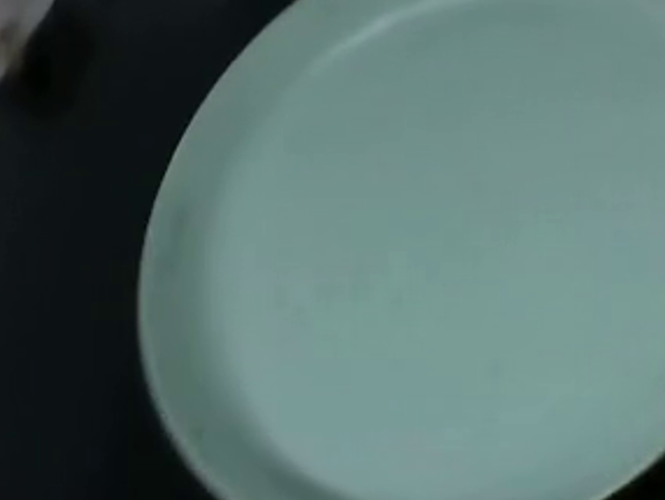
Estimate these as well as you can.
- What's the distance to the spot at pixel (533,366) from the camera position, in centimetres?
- 36.6 centimetres
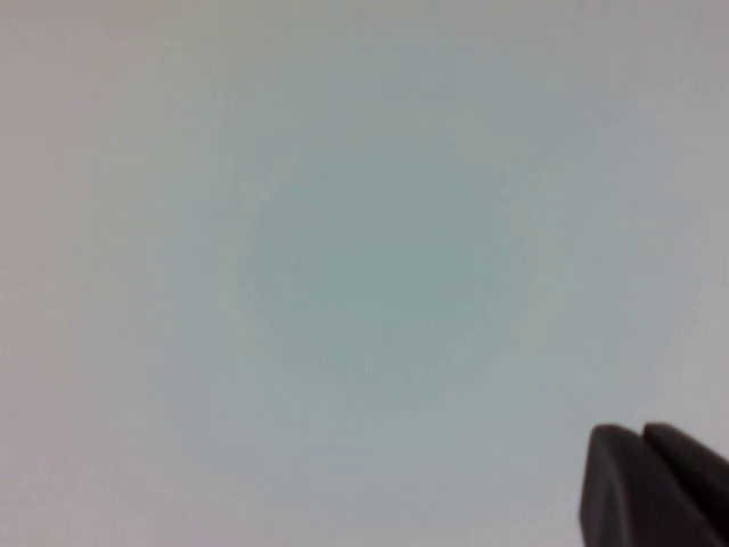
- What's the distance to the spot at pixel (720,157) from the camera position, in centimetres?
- 39.8 centimetres
